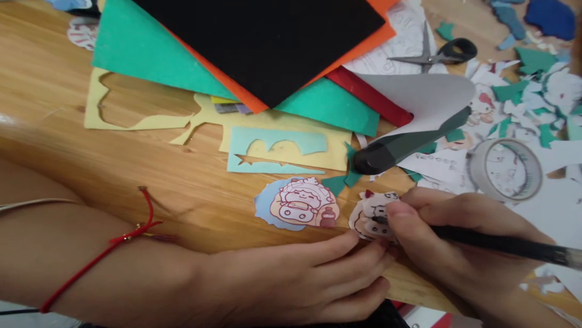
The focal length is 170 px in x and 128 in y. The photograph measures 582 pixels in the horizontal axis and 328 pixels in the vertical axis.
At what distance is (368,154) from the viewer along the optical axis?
0.138 metres

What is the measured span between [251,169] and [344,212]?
93 millimetres

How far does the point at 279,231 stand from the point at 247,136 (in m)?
0.104

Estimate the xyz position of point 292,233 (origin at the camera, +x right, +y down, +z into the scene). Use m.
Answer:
(0.001, 0.074, 0.129)

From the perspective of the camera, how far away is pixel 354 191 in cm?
15.0

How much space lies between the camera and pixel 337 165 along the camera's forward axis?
0.148 m

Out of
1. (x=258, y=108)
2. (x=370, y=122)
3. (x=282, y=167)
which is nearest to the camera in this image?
(x=258, y=108)

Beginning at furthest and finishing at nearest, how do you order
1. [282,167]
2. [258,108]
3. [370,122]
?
[370,122]
[282,167]
[258,108]

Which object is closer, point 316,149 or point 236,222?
point 236,222

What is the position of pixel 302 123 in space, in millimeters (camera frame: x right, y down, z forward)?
(10, -46, 151)

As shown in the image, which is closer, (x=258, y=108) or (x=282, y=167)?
(x=258, y=108)

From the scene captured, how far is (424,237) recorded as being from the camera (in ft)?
0.301

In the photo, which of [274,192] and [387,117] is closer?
[274,192]

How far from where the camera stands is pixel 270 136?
14.0 centimetres

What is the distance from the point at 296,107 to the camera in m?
0.130

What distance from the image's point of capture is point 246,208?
12.6cm

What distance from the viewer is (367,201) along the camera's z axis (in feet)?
0.480

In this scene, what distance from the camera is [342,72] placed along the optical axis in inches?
5.61

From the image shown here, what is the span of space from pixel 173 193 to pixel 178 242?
4.7 centimetres

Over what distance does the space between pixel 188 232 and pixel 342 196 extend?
0.419 feet

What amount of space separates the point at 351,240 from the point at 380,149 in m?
0.095

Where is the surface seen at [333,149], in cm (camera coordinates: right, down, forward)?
(3.7, -1.6, 15.0)

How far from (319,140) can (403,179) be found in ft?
0.315
